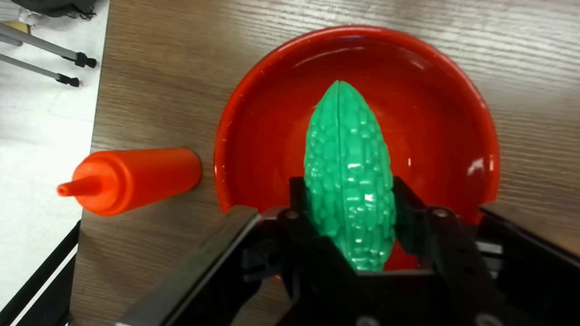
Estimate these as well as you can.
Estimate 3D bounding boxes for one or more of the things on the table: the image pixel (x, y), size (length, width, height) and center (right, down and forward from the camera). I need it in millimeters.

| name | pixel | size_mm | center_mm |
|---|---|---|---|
| orange squeeze bottle | [106, 183] | [33, 25, 112] | [-89, 8, 214] |

